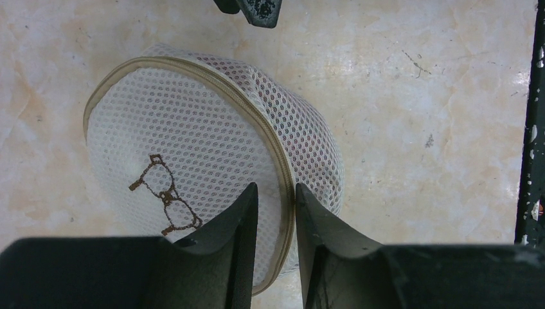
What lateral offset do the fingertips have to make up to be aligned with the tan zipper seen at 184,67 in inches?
In the left-right direction, the tan zipper seen at 184,67 is displaced from the claw by 2.0 inches to the left.
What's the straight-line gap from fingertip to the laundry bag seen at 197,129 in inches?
The distance from the fingertips to the laundry bag seen at 197,129 is 2.2 inches.
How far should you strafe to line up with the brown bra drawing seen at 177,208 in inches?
For the fingers to line up with the brown bra drawing seen at 177,208, the hand should shift 2.5 inches to the left.
